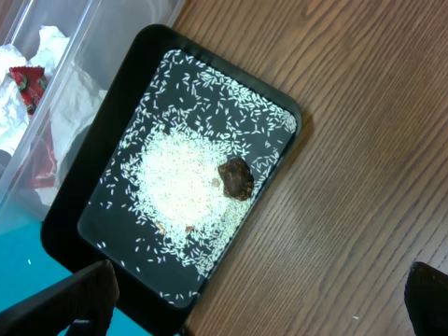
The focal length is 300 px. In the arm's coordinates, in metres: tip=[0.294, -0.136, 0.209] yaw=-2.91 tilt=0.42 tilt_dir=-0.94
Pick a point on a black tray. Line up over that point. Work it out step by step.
Black tray: at (78, 215)
Where the gripper would land: (297, 191)
Gap right in the picture: about -0.256 m
Gap up in the picture: about -0.034 m
Picture right, in the arm's axes = (cos(yaw), sin(yaw)) = (cos(-2.91), sin(-2.91)) = (-0.973, -0.230)
Picture up, in the arm's axes = (-sin(yaw), cos(yaw)) = (0.230, -0.973)
Move = gap right * picture right + gap up * picture up = -0.256 * (-0.973, -0.230) + (-0.034) * (0.230, -0.973) = (0.241, 0.092) m
New position = tip + move = (0.294, -0.136) + (0.241, 0.092) = (0.535, -0.044) m
Distance to move = sqrt(0.241^2 + 0.092^2) = 0.258 m
Already lined up (within 0.02 m)? 0.258 >= 0.02, so no
